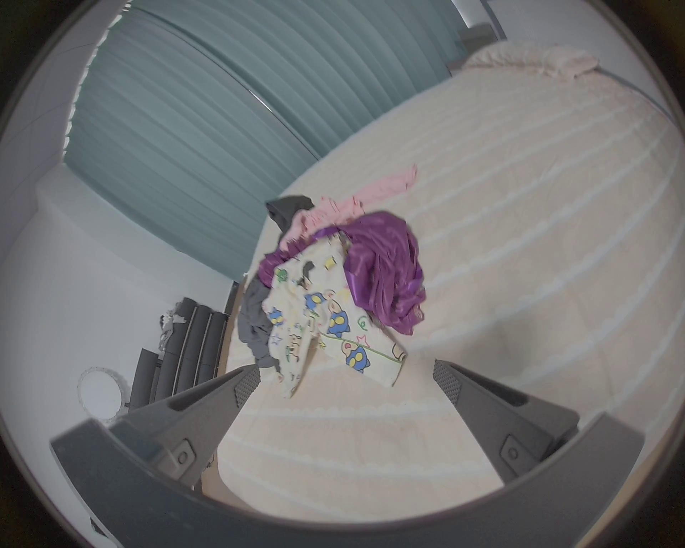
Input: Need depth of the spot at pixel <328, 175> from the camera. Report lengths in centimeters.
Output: 76.2
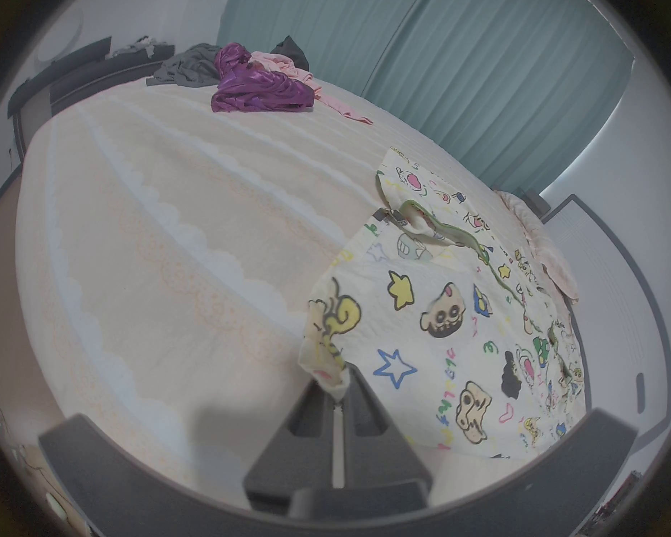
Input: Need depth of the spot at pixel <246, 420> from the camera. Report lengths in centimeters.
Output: 6.1
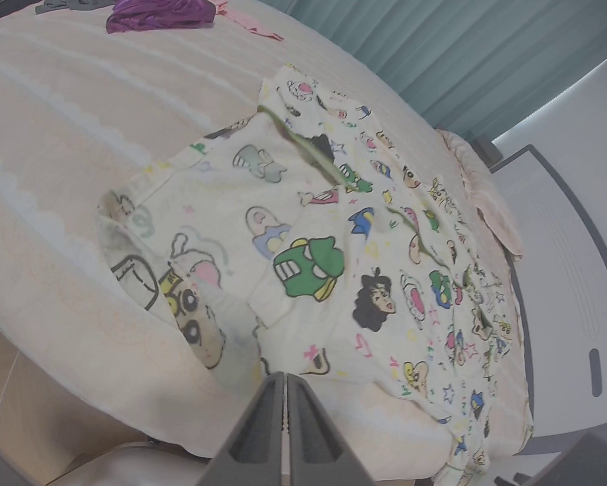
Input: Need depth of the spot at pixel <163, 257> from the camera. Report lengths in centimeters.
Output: 10.5
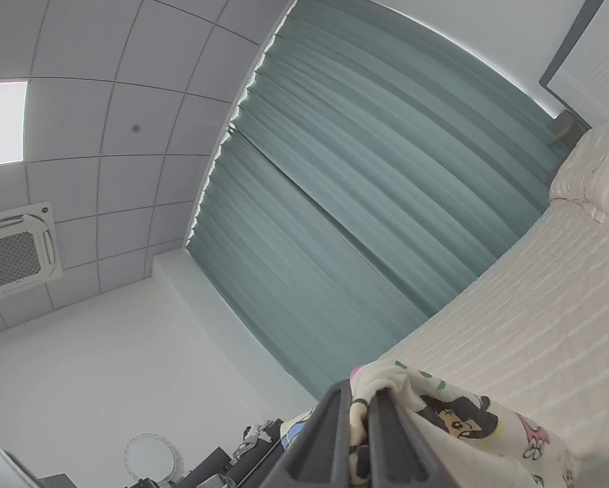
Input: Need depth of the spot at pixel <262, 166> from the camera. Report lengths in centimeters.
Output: 232.1
